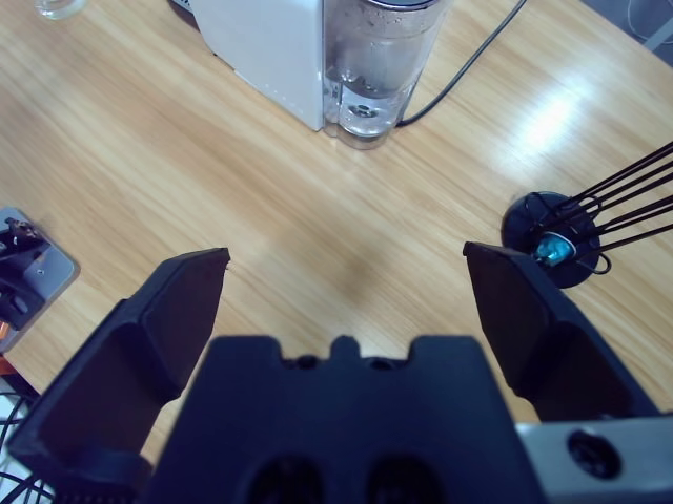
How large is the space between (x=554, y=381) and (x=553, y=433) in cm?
3.7

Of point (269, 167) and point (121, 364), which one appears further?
point (269, 167)

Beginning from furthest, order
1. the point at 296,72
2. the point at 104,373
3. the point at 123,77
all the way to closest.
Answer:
the point at 123,77
the point at 296,72
the point at 104,373

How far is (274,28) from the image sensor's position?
10.23 inches

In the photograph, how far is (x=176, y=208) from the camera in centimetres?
33.0

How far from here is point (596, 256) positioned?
344mm

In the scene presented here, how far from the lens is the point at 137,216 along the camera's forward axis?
32.5 centimetres

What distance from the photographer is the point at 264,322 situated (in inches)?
12.29

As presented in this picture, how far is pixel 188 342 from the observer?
9.2 cm

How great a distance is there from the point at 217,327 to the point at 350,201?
191mm

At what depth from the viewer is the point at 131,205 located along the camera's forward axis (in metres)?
0.33

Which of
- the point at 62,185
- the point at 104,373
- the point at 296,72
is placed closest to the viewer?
the point at 104,373

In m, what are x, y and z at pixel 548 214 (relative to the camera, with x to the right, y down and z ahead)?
(0.228, -0.058, 0.349)

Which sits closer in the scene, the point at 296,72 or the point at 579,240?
the point at 296,72

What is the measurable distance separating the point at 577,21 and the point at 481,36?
0.16 m

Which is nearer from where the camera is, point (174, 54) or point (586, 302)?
point (586, 302)

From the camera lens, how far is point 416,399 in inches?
1.91

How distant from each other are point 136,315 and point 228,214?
280 millimetres

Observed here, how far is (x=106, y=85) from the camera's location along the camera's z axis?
1.161 feet

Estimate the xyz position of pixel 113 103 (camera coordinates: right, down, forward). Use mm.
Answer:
(-263, -185, 350)

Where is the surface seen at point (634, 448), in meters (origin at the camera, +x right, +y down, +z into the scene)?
(0.042, 0.027, 0.044)

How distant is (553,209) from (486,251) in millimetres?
313

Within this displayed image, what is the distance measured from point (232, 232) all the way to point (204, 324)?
0.24 meters
